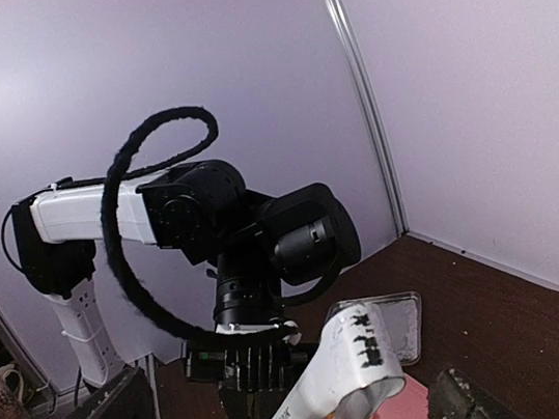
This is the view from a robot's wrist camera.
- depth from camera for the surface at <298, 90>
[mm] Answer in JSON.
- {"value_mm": 768}
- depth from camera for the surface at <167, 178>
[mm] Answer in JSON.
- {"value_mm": 280}
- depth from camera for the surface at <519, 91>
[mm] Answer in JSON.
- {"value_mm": 453}
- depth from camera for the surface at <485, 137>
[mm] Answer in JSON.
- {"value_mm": 560}
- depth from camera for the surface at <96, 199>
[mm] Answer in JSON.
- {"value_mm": 301}
